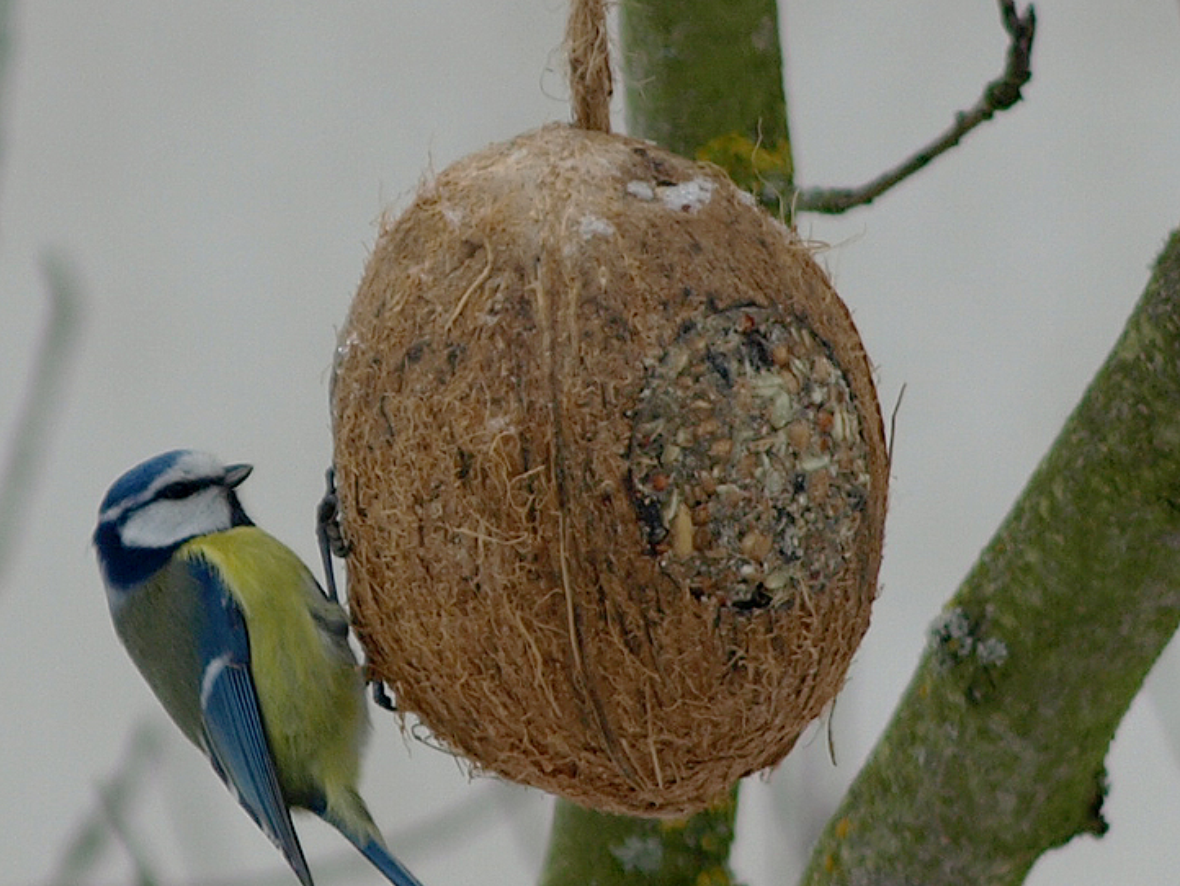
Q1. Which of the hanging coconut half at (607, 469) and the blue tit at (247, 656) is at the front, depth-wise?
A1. the hanging coconut half

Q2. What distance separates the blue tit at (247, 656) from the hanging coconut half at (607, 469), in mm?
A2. approx. 137 mm

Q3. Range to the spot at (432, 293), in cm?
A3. approx. 46.2 cm

